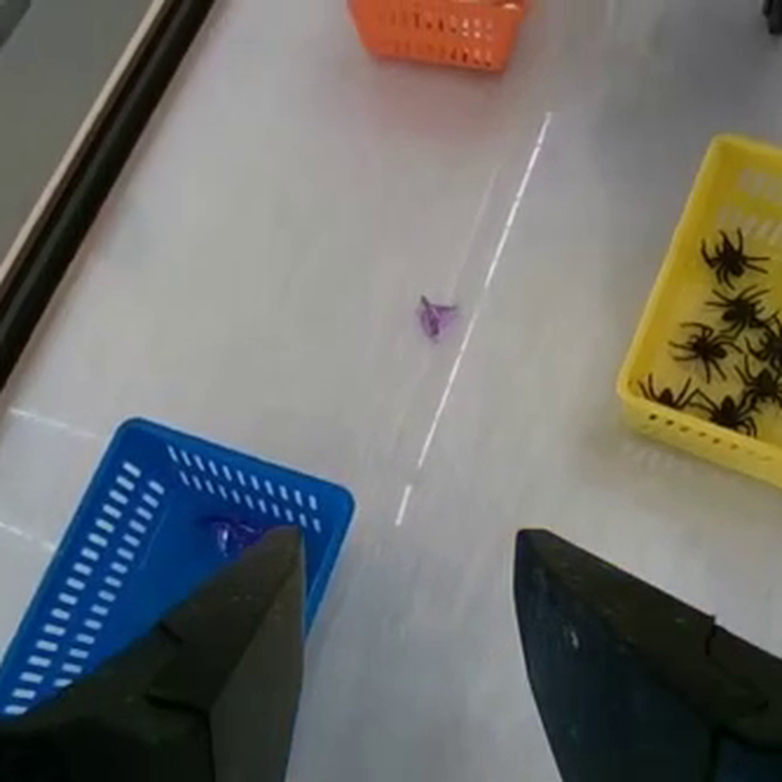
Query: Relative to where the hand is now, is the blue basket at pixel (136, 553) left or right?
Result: left
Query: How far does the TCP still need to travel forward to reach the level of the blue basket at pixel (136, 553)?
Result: 0.228 m
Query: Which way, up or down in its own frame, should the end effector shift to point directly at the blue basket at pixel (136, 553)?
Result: down
